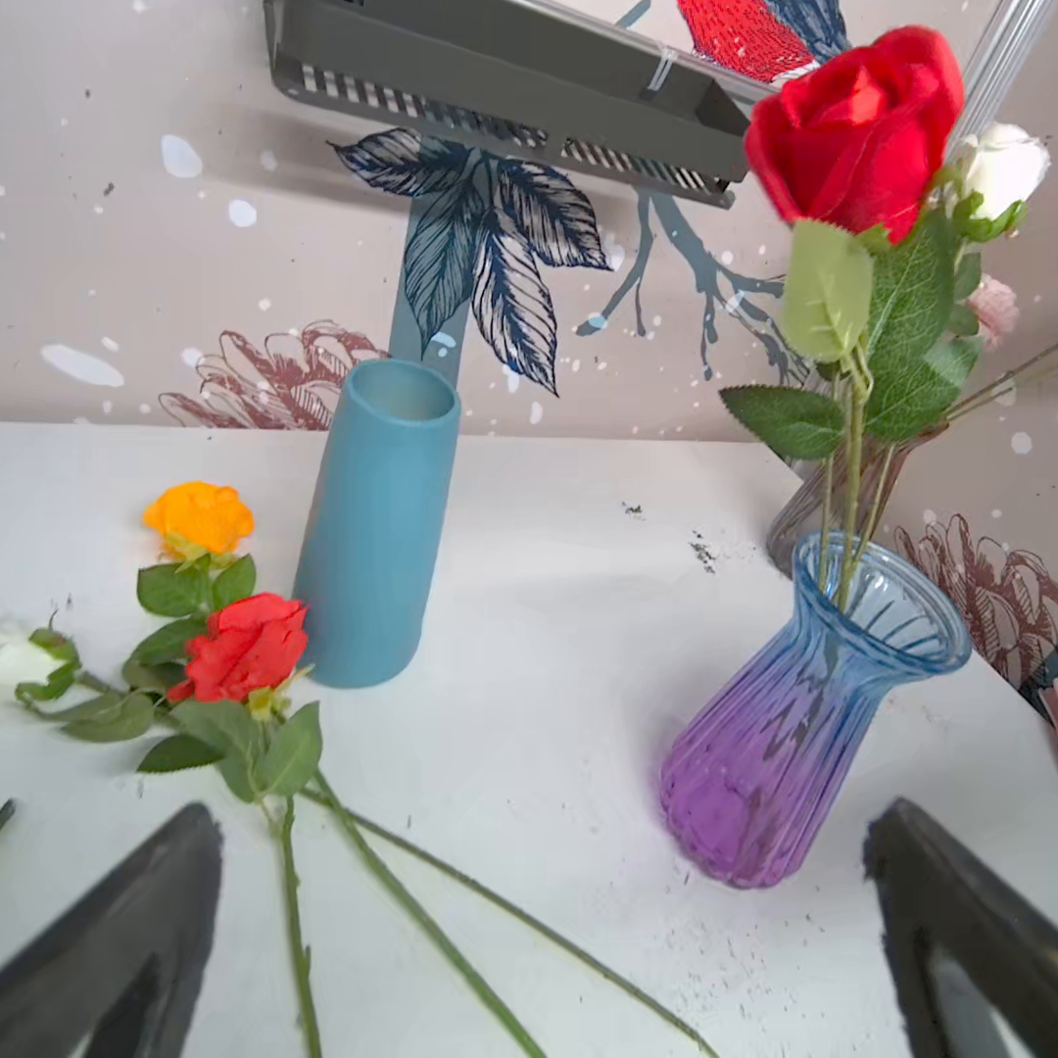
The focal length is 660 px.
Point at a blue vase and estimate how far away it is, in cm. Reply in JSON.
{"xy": [380, 501], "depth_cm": 39.9}
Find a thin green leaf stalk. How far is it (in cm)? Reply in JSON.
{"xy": [386, 876], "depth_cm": 38.7}
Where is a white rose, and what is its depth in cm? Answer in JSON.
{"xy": [1007, 166], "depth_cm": 38.0}
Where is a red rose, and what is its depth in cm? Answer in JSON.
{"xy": [249, 651], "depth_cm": 39.8}
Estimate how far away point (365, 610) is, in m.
0.44
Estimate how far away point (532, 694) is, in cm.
52.6
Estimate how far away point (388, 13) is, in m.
0.51
